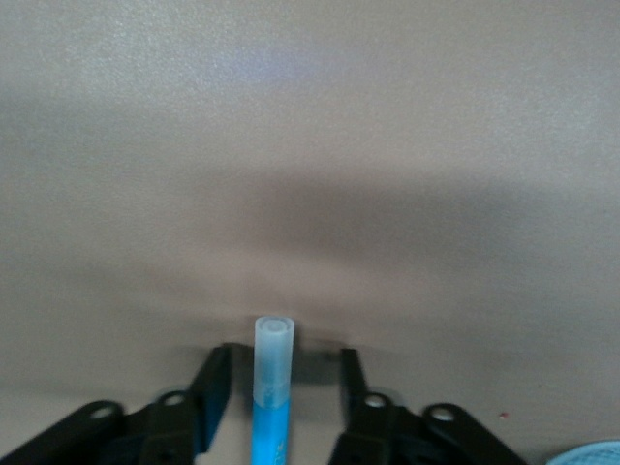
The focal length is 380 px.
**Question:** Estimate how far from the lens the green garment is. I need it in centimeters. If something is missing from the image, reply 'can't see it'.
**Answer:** can't see it

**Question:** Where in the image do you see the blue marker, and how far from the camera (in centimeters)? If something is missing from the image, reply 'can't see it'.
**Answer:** (270, 403), 15.4 cm

